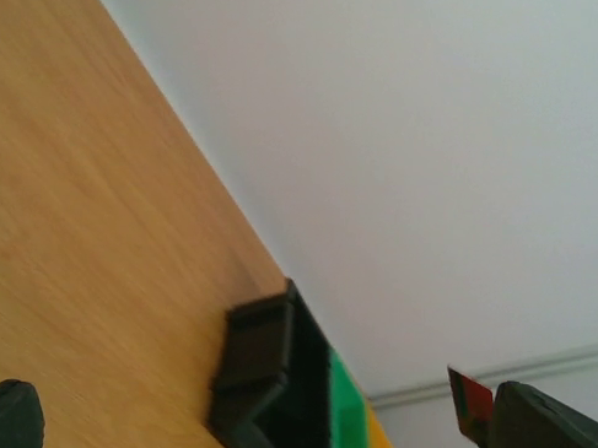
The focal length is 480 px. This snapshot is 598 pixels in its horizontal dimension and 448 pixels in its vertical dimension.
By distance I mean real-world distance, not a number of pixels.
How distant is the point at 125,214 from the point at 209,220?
15.8 cm

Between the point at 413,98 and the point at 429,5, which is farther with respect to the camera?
the point at 413,98

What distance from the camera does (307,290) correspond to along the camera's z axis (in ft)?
2.654

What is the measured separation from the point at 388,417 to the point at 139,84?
81.3cm

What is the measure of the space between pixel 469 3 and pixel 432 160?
0.635ft

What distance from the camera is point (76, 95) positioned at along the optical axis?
403 millimetres

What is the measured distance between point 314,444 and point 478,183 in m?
0.408

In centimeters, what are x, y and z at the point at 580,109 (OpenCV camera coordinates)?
(33.7, -13.7, 60.7)

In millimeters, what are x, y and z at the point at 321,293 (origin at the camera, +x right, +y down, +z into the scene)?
(36, 119, 816)

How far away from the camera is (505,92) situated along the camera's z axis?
0.592 meters

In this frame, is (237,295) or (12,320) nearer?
(12,320)

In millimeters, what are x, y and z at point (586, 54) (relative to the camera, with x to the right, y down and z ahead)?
(320, -189, 565)

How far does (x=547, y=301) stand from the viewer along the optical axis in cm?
82.1

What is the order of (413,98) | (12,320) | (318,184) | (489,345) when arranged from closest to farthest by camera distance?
(12,320) < (413,98) < (318,184) < (489,345)

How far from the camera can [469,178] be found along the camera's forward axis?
669 millimetres

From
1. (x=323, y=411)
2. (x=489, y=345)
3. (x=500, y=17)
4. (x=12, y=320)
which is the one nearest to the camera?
(x=12, y=320)

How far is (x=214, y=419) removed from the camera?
415mm

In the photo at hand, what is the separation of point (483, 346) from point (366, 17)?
2.087 ft

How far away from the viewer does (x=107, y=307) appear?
1.151 ft

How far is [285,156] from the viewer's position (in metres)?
0.648

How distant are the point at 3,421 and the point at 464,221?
27.63 inches

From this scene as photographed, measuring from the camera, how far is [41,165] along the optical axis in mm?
335

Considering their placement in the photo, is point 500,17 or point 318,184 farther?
point 318,184
